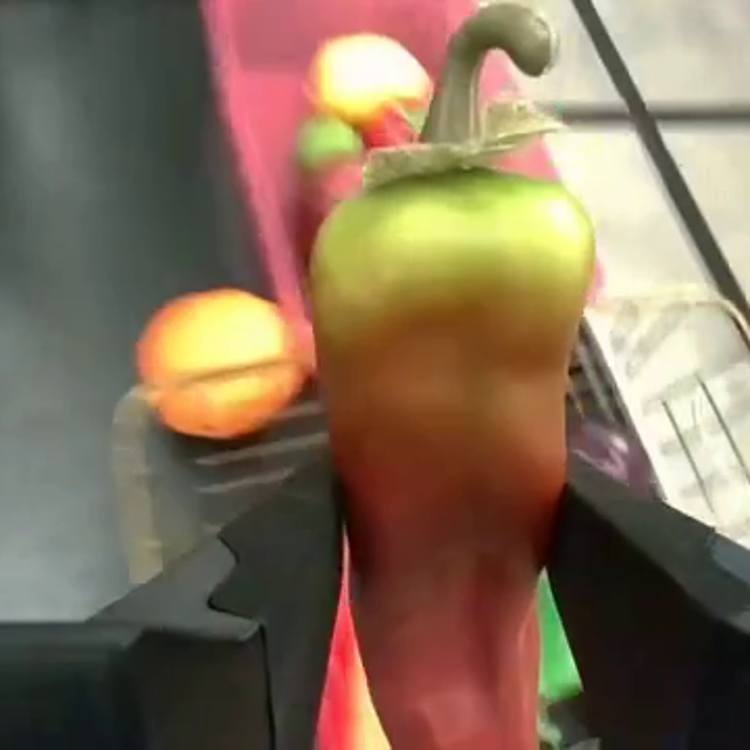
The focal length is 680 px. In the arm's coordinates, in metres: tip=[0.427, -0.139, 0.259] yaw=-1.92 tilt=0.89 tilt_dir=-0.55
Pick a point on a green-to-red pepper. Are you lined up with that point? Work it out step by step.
Green-to-red pepper: at (448, 396)
Where the gripper would land if lowered vertically: (457, 485)
Error right in the image ≈ -0.009 m
Error up in the image ≈ 0.002 m
Image right, in the arm's axes = (cos(yaw), sin(yaw)) = (cos(-1.92), sin(-1.92)) = (-0.342, -0.940)
Image up, in the arm's axes = (-sin(yaw), cos(yaw)) = (0.940, -0.342)
Move = error right · image right + error up · image up = -0.009 · (-0.342, -0.940) + 0.002 · (0.940, -0.342) = (0.005, 0.008) m
Target = tip + move = (0.427, -0.139) + (0.005, 0.008) = (0.432, -0.131) m
Length of the move = √(0.005² + 0.008²) = 0.009 m
Lined up (within 0.02 m)? 0.009 < 0.02, so yes
